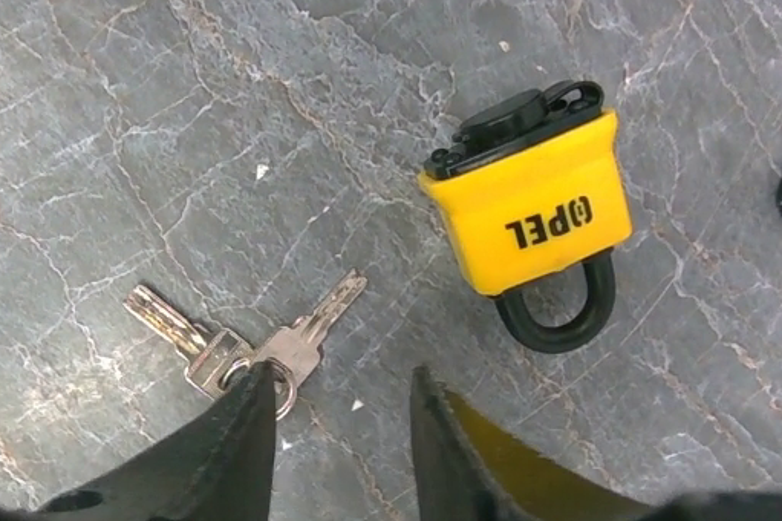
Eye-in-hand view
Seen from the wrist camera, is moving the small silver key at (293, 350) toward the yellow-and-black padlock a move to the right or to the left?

Right

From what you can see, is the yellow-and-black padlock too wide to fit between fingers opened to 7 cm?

No

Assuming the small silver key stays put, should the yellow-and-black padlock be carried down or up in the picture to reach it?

Down

